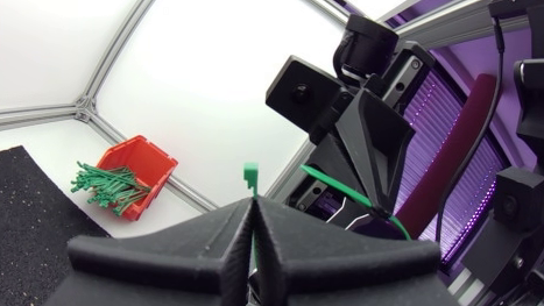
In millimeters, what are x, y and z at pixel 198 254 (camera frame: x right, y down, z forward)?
(-14, 20, 47)

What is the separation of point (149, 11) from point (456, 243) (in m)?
3.989

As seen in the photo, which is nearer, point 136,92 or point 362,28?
point 362,28

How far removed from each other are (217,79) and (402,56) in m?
0.682

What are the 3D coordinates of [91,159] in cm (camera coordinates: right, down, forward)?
(-50.0, 2.9, 61.3)

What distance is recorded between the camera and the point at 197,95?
2.562 feet

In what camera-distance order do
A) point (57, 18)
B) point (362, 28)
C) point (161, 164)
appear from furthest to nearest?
point (161, 164), point (57, 18), point (362, 28)

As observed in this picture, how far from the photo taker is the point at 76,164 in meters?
0.546

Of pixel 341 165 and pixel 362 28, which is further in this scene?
pixel 362 28

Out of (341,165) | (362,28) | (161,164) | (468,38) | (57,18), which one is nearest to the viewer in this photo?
(341,165)

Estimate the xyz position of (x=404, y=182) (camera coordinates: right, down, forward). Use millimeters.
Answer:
(1533, 357, 2770)

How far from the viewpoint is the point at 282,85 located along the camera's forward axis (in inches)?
7.65

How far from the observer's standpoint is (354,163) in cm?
13.5

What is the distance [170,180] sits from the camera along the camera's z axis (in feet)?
2.613

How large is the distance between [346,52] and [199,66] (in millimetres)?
624

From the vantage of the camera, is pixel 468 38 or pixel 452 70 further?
pixel 452 70

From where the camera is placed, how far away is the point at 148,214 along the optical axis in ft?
2.026

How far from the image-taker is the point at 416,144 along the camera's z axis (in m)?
2.677

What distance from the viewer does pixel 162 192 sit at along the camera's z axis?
756mm

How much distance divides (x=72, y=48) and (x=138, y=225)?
1.730ft

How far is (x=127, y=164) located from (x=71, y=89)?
32.8 cm

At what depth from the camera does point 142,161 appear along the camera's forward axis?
2.257 feet

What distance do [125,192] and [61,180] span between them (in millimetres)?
163
